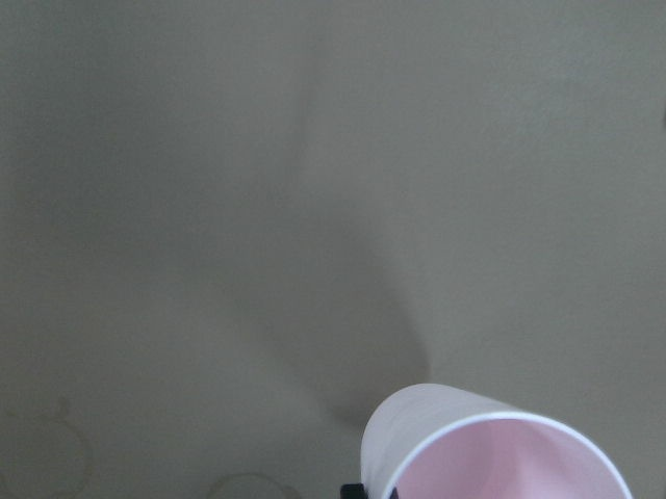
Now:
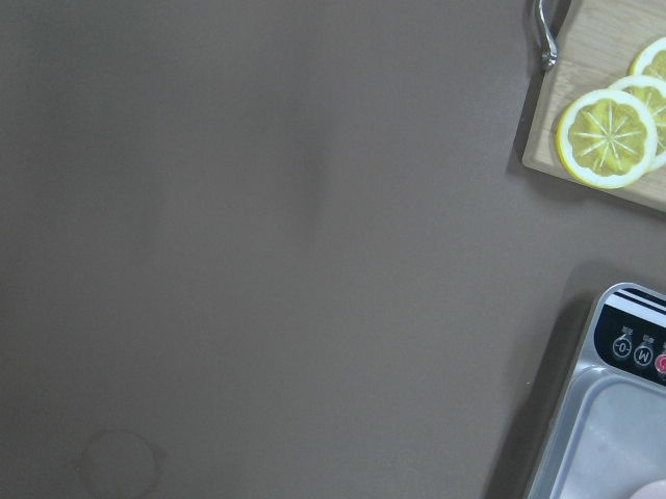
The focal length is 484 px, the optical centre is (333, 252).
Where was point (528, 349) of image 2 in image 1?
out of view
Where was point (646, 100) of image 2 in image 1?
out of view
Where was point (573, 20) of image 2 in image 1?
out of view
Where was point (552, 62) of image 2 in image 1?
out of view
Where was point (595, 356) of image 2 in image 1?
out of view
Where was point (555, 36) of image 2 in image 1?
out of view
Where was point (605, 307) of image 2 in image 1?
out of view
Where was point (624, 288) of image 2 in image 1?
out of view
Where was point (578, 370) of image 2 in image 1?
out of view
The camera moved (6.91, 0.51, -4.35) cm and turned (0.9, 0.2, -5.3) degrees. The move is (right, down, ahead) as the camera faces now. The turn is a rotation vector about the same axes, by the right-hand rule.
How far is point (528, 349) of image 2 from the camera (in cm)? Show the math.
Match in image 1: out of view, so can't triangulate
Depth ≈ 30.3 cm
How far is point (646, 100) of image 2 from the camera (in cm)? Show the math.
Match in image 1: out of view, so can't triangulate
Depth ≈ 28.5 cm
